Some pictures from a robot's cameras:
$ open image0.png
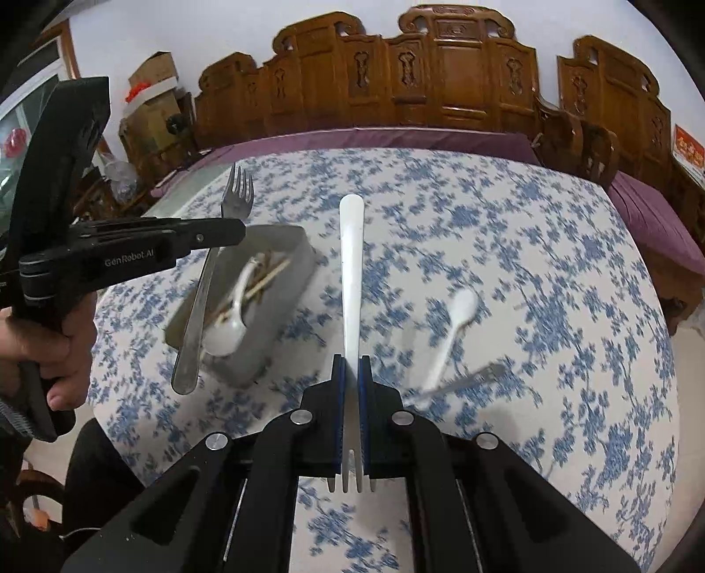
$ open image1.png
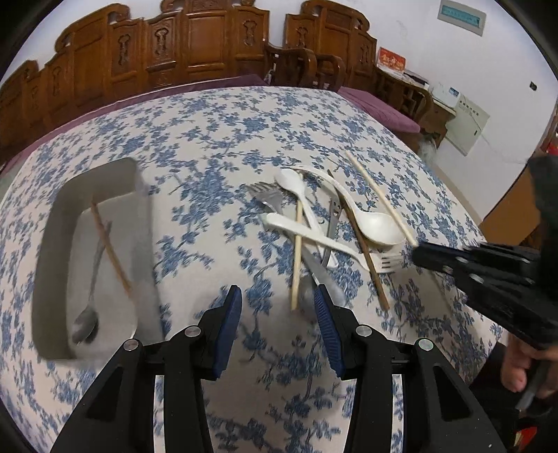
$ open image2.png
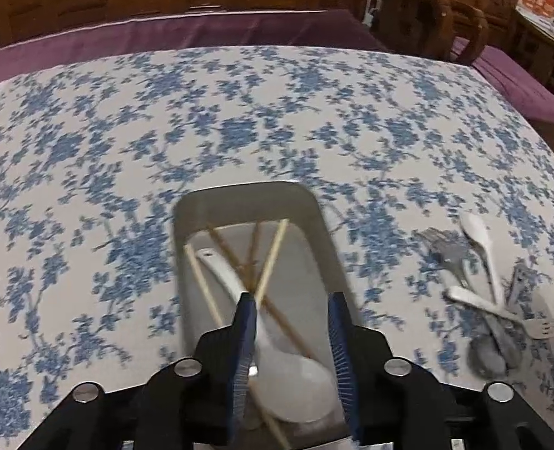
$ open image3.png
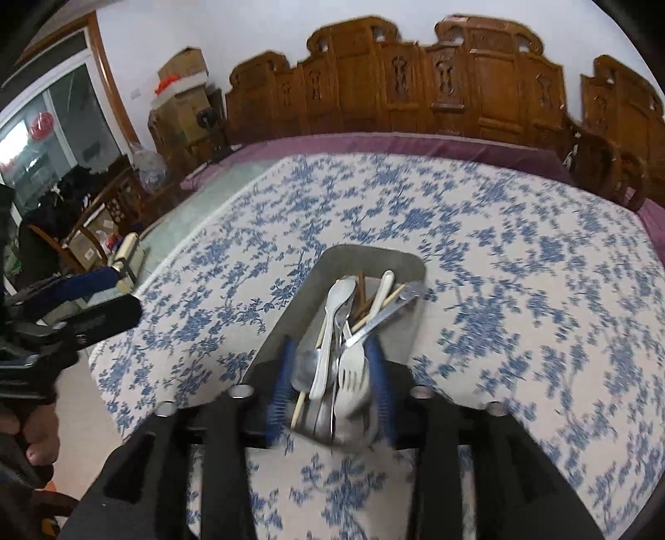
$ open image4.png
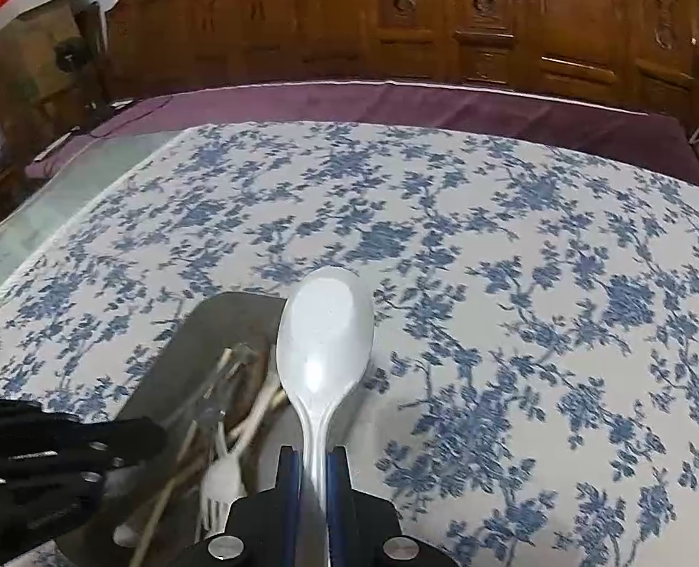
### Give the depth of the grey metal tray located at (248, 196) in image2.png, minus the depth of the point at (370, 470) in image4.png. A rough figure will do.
49 millimetres

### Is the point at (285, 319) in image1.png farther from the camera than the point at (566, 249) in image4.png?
no

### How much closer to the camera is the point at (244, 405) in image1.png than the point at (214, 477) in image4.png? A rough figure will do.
102 millimetres

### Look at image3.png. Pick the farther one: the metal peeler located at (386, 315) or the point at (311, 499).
the metal peeler located at (386, 315)

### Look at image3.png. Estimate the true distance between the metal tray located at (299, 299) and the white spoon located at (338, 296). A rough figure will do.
about 43 millimetres

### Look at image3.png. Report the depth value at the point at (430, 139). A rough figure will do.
about 930 millimetres

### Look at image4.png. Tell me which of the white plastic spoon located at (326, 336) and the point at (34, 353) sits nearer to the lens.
the white plastic spoon located at (326, 336)

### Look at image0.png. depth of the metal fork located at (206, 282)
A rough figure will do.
about 156 millimetres

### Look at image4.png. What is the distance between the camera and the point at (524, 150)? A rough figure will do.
about 531 millimetres

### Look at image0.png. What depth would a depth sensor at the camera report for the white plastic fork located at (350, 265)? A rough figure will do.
about 133 millimetres

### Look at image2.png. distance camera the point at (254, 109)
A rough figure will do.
about 451 millimetres

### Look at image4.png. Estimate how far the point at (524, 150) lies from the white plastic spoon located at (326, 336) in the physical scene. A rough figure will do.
about 502 millimetres

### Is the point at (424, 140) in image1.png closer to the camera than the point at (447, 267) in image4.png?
no

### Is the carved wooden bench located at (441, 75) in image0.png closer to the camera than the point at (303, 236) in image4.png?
no

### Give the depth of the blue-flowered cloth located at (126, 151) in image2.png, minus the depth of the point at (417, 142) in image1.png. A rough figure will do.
-606 millimetres

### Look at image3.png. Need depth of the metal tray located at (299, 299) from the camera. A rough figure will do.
about 272 millimetres

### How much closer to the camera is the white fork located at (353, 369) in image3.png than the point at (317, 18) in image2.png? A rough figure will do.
782 millimetres

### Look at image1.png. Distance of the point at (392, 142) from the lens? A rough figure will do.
about 422 millimetres

